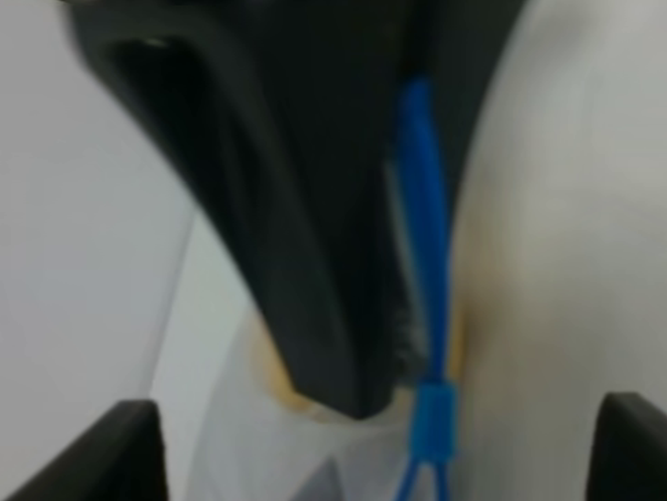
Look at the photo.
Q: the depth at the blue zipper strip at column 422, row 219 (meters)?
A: 0.124
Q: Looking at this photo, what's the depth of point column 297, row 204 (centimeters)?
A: 11.7
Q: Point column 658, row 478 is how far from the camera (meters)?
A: 0.099
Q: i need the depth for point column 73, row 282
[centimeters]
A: 50.8
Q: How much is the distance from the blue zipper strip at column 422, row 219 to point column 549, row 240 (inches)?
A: 6.6
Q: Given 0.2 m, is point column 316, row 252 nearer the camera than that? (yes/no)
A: Yes
